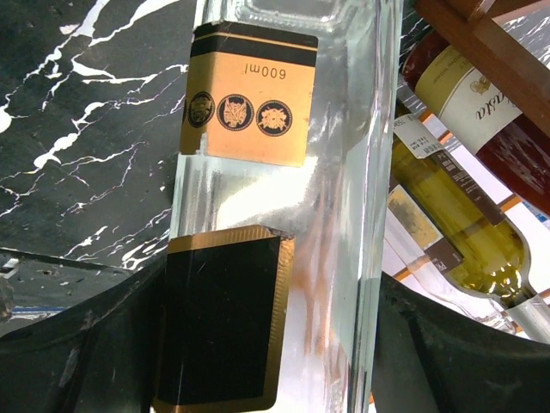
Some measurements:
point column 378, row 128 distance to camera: 10.7 centimeters
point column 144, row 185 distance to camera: 27.1 centimeters
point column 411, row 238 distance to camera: 35.5 centimeters
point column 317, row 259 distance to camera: 10.4 centimeters
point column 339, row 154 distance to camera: 10.5 centimeters
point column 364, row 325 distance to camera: 10.1 centimeters
